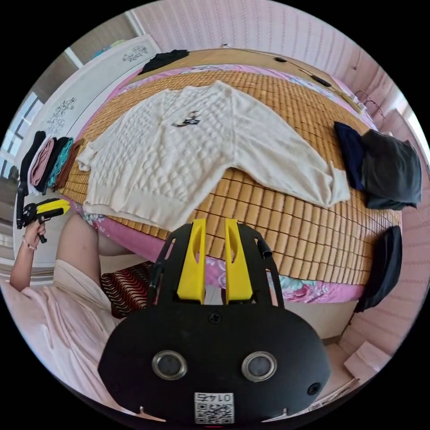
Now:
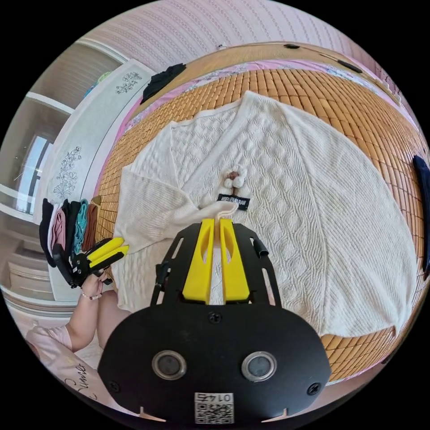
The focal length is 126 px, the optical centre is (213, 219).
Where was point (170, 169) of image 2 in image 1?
[159, 111]
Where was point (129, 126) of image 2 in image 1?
[123, 90]
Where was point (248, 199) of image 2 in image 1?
[199, 120]
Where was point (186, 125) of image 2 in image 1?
[176, 92]
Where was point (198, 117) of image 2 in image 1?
[184, 88]
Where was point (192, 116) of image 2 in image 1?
[181, 88]
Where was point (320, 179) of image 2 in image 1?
[237, 116]
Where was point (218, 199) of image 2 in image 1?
[184, 121]
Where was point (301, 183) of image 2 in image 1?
[227, 116]
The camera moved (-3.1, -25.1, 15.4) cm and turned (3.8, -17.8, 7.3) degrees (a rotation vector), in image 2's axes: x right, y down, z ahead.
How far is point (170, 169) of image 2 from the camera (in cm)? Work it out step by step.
Match in image 1: (159, 111)
Lens distortion: too large to triangulate
Depth ~ 28.8 cm
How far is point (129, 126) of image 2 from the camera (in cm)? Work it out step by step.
Match in image 1: (123, 90)
Lens distortion: too large to triangulate
Depth ~ 69.3 cm
